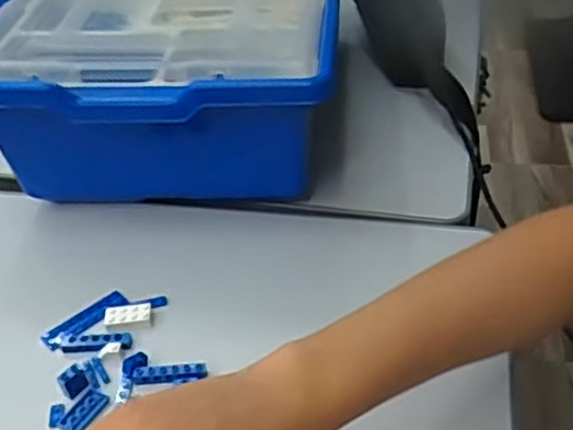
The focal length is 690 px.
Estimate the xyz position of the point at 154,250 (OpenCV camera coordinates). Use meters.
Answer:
(-0.110, 0.030, 0.598)

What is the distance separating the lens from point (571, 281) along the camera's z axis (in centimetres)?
37.2

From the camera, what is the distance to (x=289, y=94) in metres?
0.499

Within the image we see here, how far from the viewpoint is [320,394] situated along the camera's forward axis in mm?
342

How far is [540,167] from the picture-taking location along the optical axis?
1.605m

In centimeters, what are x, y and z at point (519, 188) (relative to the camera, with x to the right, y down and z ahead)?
(57.0, -6.4, 163.5)

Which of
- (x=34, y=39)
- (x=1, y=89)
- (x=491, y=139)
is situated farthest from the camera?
(x=491, y=139)

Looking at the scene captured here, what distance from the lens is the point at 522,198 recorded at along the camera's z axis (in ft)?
5.414

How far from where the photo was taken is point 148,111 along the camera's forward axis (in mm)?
531

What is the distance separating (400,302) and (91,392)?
9.02 inches

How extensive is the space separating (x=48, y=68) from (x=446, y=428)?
0.377 meters

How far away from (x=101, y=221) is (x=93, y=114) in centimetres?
10.8

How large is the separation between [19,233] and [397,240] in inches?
12.61

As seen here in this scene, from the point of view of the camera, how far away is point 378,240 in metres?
0.586

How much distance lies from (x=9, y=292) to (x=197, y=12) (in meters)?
0.286

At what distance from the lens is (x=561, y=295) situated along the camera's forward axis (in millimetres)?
374

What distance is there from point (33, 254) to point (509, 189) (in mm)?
1283

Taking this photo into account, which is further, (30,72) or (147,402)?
(30,72)

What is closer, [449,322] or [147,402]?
[147,402]

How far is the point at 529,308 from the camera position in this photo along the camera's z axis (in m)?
0.374

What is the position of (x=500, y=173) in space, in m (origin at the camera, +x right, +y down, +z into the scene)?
(0.511, -0.100, 1.604)

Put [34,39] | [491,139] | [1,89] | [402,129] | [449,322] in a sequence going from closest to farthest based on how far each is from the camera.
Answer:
[449,322] < [1,89] < [34,39] < [402,129] < [491,139]

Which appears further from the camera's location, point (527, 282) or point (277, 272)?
point (277, 272)
